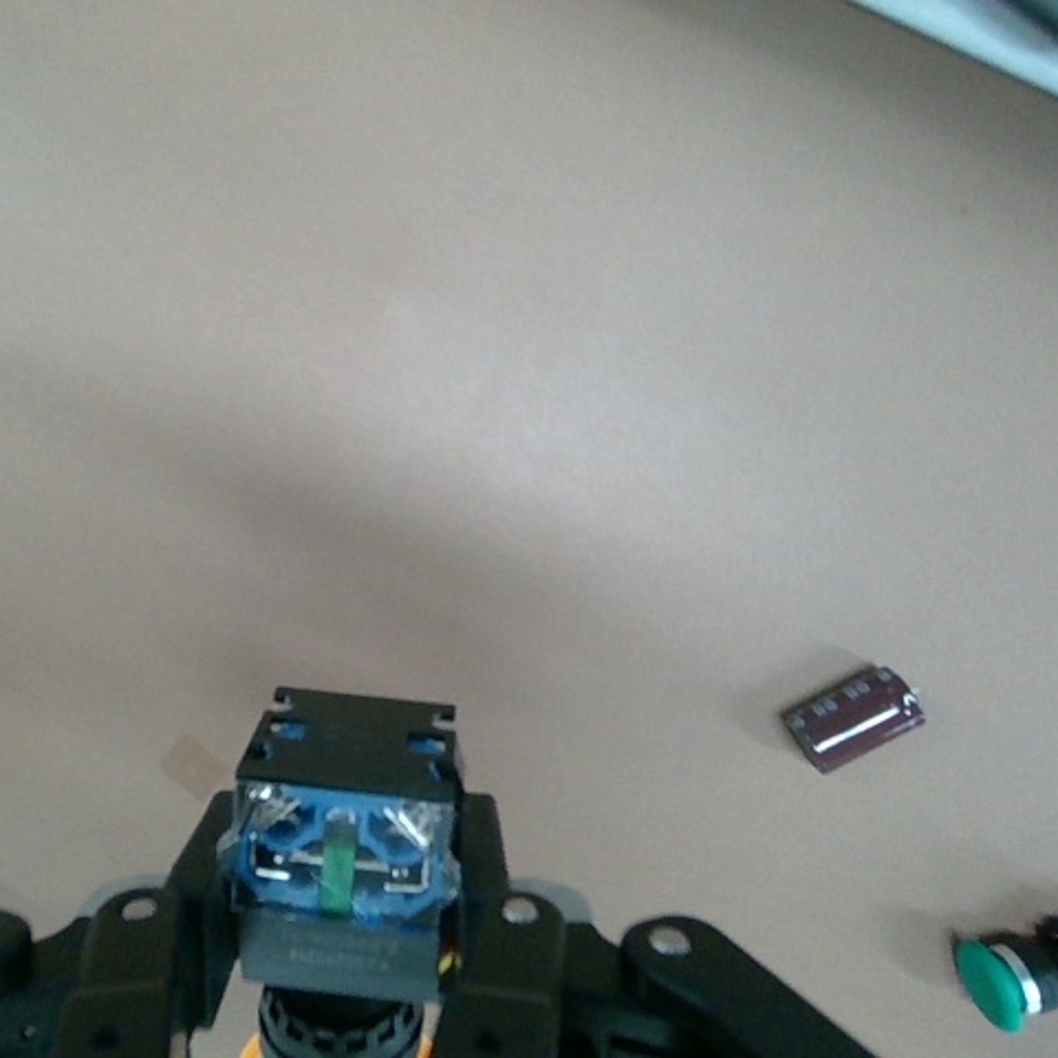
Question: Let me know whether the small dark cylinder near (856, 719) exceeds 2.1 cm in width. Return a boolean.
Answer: True

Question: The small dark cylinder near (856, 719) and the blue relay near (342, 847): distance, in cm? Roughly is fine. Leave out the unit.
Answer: 32

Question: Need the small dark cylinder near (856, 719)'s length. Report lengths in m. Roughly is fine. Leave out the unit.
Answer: 0.06

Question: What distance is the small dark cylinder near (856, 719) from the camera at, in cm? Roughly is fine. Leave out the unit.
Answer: 38

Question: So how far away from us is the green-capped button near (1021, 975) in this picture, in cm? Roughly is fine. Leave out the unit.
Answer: 39

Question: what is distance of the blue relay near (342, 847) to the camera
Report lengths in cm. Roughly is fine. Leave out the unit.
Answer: 14

